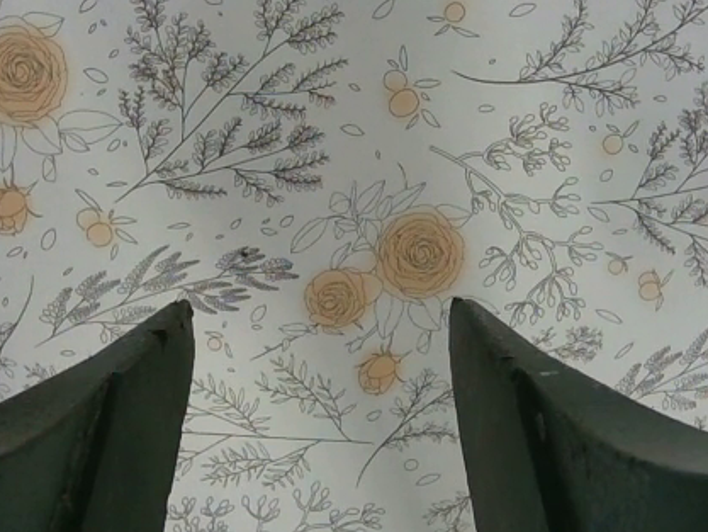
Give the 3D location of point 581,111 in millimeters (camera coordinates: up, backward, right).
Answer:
(66, -285, 97)

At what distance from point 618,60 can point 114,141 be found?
0.705ft

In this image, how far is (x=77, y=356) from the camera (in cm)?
28.5

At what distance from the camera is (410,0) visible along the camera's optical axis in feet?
0.879

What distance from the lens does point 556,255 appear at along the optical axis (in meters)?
0.298

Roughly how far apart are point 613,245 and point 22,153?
256 millimetres

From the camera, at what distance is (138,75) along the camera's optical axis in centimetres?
26.2

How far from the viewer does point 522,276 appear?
0.980 ft

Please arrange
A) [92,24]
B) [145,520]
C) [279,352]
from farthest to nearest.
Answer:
[279,352]
[92,24]
[145,520]

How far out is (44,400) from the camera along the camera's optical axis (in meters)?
0.090

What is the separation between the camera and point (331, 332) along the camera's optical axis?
0.295m

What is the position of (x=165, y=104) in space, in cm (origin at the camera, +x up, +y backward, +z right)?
(6.6, -26.6, -7.7)

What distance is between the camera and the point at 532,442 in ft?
0.304

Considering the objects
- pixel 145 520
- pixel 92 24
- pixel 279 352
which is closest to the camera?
pixel 145 520

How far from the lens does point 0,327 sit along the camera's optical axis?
0.278 meters

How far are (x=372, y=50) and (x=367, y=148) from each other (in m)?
0.040

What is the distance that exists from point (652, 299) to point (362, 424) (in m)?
0.143

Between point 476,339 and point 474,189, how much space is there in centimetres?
17.3

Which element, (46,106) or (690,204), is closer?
(46,106)

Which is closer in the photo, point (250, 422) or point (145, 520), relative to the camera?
point (145, 520)

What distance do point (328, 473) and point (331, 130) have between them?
0.155m

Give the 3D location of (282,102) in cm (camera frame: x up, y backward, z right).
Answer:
(6.7, -27.1, -3.0)
